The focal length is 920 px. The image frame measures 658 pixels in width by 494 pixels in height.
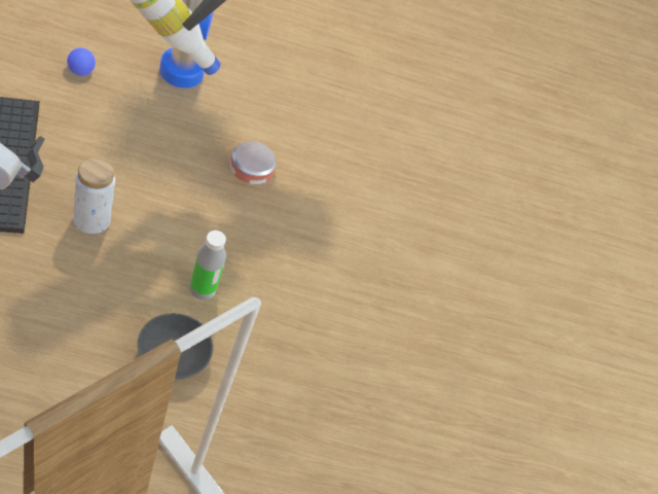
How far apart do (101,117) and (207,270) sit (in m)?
0.443

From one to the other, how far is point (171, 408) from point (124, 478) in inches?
12.53

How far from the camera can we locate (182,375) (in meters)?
1.462

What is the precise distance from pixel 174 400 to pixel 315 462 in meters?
0.241

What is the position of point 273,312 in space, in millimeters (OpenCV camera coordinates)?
(-95, 112, 1591)

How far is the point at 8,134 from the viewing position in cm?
165.2

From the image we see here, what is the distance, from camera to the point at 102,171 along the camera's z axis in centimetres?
150.1

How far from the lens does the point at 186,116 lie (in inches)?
71.16

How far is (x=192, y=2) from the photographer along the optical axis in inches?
67.30

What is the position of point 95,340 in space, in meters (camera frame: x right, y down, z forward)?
(-0.373, 0.148, 1.472)

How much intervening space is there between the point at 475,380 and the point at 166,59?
0.868 metres

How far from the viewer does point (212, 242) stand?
146.3 centimetres

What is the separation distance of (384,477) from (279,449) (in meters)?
0.173

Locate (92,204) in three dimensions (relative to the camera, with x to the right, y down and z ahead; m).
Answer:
(-0.390, -0.070, 1.519)

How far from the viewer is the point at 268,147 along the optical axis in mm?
1769

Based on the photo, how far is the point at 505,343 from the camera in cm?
168.1

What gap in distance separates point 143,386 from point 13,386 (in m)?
0.531

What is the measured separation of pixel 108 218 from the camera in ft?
5.178
